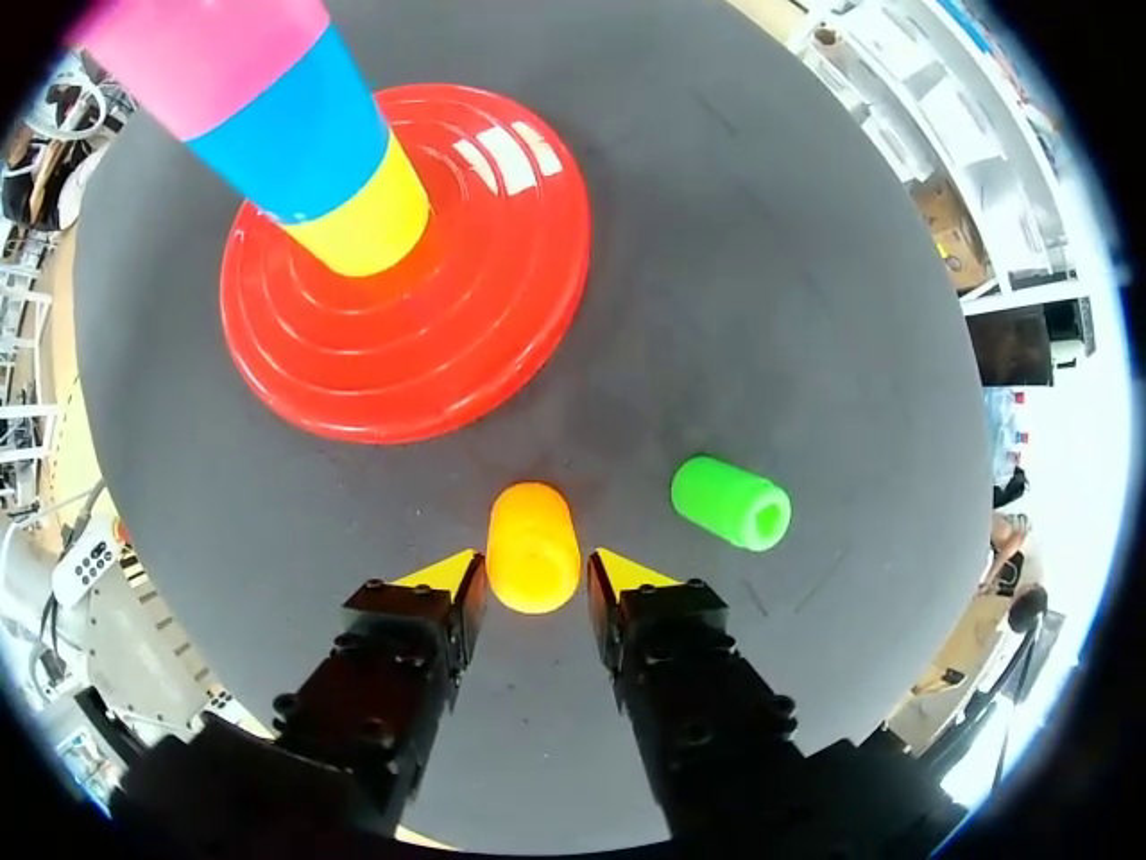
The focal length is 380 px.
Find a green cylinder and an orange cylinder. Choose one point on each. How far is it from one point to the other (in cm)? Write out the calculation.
Green cylinder: at (731, 500), depth ~ 11.4 cm
Orange cylinder: at (536, 541), depth ~ 10.1 cm
Gap across the image ~ 6.5 cm
Depth gap = 11.4 - 10.1 = 1.3 cm
Distance = sqrt(gap across the image**2 + depth gap**2) = sqrt(6.5**2 + 1.3**2) = 6.6 cm
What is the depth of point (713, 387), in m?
0.157
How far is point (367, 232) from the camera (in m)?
0.097
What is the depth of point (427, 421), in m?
0.129
